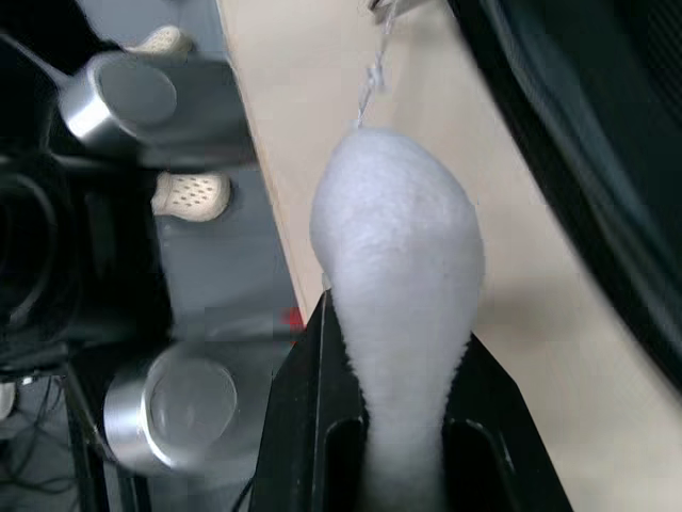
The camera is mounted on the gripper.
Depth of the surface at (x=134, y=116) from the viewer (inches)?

The camera is 11.7 inches from the surface at (x=134, y=116).

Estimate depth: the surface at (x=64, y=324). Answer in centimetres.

Roughly 24.8 centimetres.

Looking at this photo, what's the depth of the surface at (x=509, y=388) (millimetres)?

The depth is 64 millimetres.

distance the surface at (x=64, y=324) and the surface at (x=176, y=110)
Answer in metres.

approx 0.170 metres

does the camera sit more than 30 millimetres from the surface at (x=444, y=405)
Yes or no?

Yes

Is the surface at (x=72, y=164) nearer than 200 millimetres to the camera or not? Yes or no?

No

